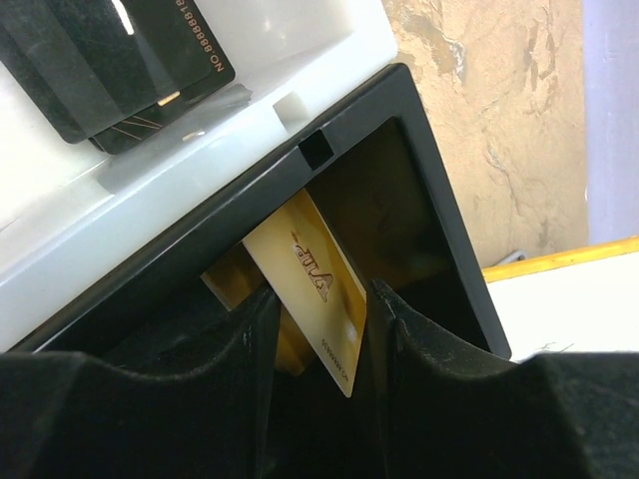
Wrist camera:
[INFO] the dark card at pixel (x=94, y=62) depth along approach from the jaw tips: 4 centimeters.
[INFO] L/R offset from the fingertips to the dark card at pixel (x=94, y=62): 7 centimeters left.
